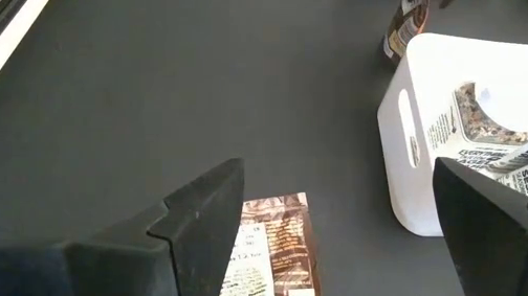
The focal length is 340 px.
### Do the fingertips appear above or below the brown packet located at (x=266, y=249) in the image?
The fingertips appear above the brown packet located at (x=266, y=249) in the image.

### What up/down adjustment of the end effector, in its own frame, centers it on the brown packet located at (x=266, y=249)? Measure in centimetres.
Go 11.4 centimetres down.

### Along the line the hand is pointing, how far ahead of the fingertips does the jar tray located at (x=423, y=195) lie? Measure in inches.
Around 3.4 inches forward.

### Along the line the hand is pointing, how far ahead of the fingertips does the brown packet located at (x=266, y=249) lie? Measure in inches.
Around 3.6 inches forward.

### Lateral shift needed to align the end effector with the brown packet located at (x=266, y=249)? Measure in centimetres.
Close to 3.3 centimetres left.

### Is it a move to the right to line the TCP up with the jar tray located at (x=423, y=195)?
yep

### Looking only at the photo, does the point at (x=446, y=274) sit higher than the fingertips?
Nope.

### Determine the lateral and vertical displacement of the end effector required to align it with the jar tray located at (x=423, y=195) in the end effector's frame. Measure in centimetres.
Shift 6.9 centimetres right and 6.6 centimetres down.

